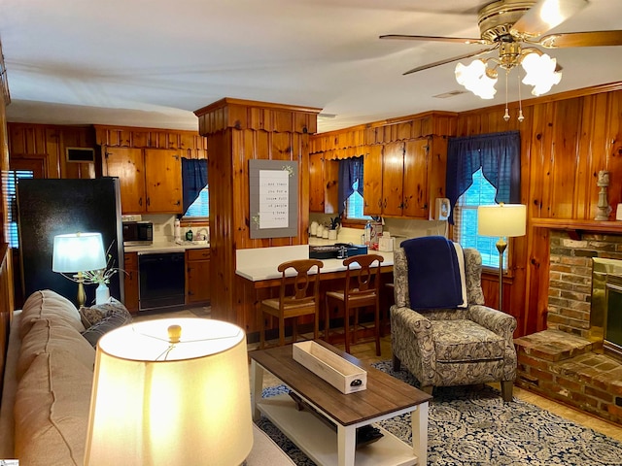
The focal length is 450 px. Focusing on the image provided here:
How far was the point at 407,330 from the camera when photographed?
11.2 feet

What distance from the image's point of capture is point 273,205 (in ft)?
14.3

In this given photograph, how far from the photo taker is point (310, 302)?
4062 millimetres

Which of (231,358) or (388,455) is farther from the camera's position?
(388,455)

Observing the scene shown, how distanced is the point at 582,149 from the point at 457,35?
2052mm

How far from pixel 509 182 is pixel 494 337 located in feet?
5.70

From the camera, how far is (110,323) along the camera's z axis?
2.63m

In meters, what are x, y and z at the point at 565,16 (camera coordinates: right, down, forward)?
(0.88, -0.75, 1.56)

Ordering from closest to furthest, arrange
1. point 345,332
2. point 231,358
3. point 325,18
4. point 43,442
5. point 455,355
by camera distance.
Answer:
point 231,358
point 43,442
point 325,18
point 455,355
point 345,332

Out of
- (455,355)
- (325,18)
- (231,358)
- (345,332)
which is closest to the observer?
(231,358)

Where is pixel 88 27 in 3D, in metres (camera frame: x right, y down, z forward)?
(-1.12, -1.04, 2.27)

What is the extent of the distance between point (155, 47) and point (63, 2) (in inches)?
25.6

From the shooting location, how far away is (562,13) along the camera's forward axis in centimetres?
153

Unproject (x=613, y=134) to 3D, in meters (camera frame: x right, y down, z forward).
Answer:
(2.42, -0.79, 3.60)

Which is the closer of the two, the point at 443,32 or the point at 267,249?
the point at 443,32

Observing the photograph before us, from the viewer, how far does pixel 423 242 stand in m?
3.73

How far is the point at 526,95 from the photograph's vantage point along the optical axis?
3992 millimetres

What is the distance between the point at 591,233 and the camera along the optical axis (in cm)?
372

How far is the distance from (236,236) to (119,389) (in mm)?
3438

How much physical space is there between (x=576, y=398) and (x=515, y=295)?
1.30 metres

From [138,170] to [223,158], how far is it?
2085 mm

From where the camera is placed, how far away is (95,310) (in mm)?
2834

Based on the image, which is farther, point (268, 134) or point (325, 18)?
point (268, 134)
